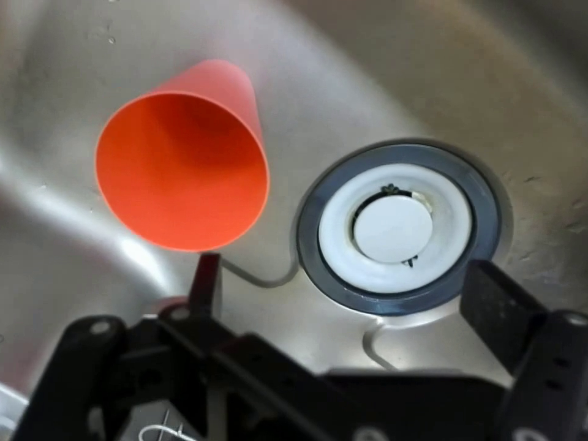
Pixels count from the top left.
Checking: how far is the reddish cup from my camera right now (cm)?

29.8 centimetres

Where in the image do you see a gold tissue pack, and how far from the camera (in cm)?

I can't spot any gold tissue pack.

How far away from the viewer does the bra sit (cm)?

This photo doesn't show any bra.

